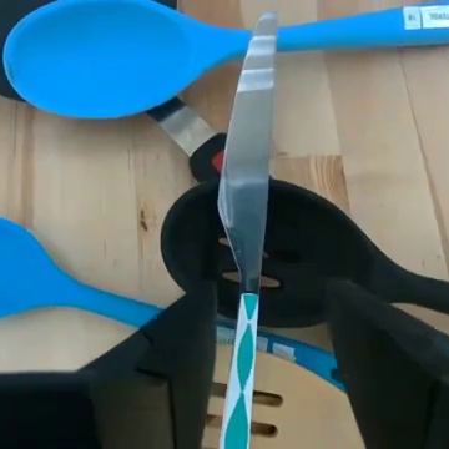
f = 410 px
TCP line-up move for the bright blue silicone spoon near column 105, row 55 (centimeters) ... 7 left, 7 up
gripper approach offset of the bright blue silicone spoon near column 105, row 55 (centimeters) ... 11
